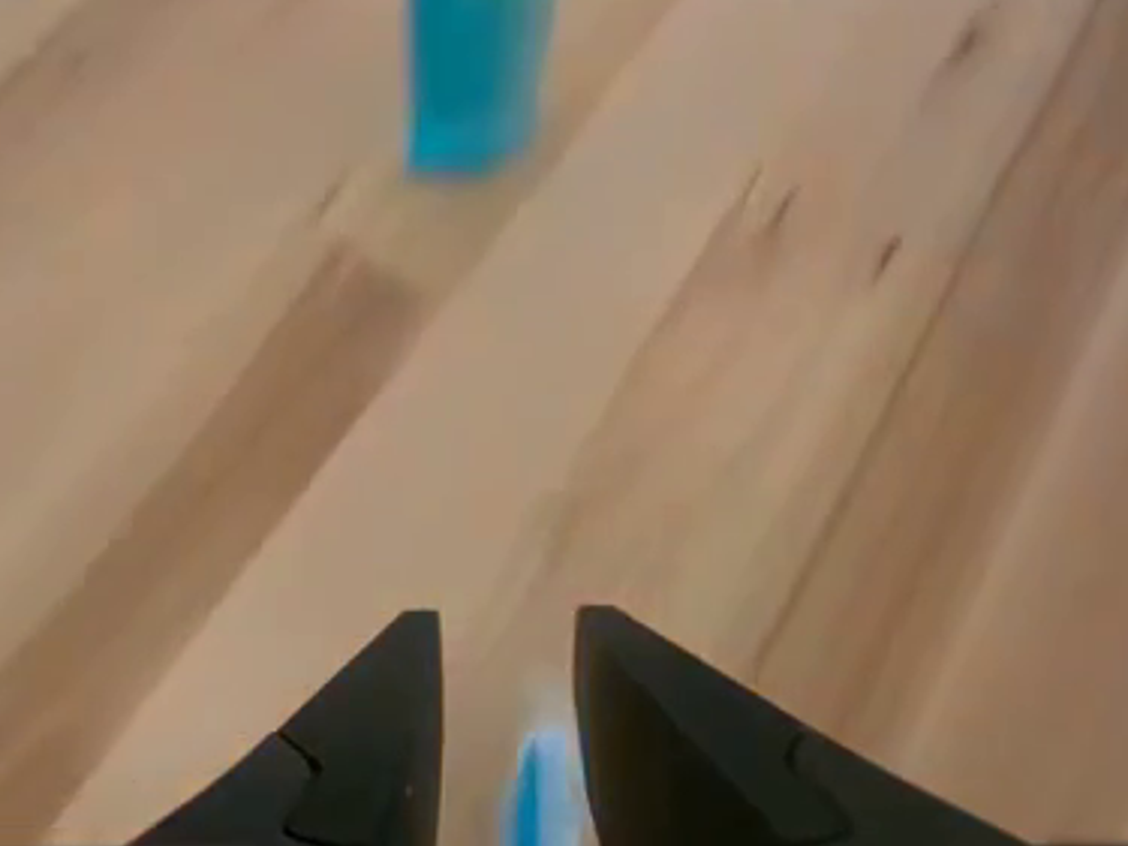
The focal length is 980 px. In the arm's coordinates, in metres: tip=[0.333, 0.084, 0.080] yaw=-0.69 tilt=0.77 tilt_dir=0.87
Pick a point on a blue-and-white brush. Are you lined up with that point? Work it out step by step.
Blue-and-white brush: at (530, 808)
Where the gripper would land if lowered vertically: (477, 746)
Gap right in the image: about 0.010 m
Gap up in the image: about -0.012 m
Image right, in the arm's axes = (cos(yaw), sin(yaw)) = (cos(-0.69), sin(-0.69)) = (0.771, -0.637)
Image up, in the arm's axes = (-sin(yaw), cos(yaw)) = (0.637, 0.771)
Move = gap right * image right + gap up * image up = 0.010 * (0.771, -0.637) + (-0.012) * (0.637, 0.771) = (0.000, -0.016) m
Target = tip + move = (0.333, 0.084) + (0.000, -0.016) = (0.333, 0.068) m
Distance to move = sqrt(0.000^2 + (-0.016)^2) = 0.016 m
Lined up (within 0.02 m)? 0.016 < 0.02, so yes
